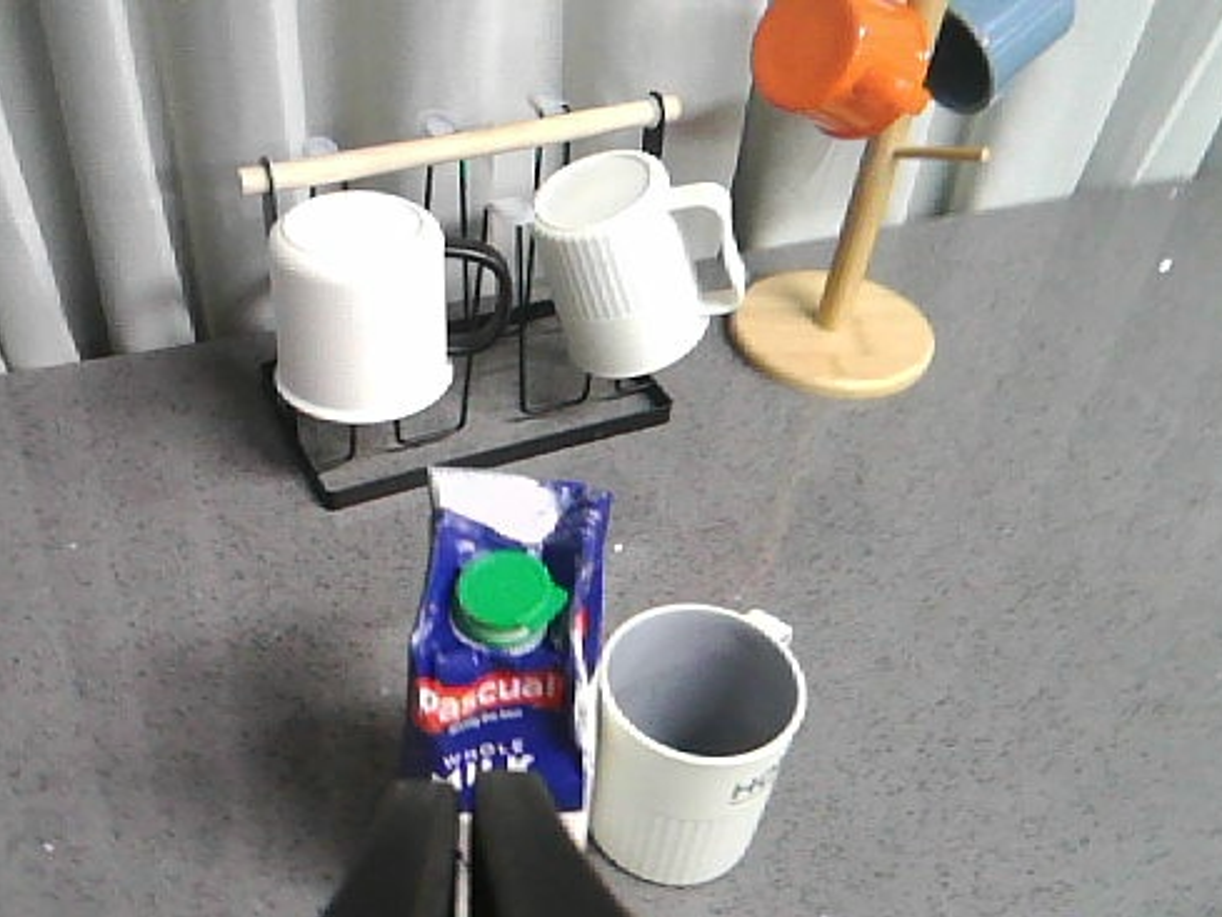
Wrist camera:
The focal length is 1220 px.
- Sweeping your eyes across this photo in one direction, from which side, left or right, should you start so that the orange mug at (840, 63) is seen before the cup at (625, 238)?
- right
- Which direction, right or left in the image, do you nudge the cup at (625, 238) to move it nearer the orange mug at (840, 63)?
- right
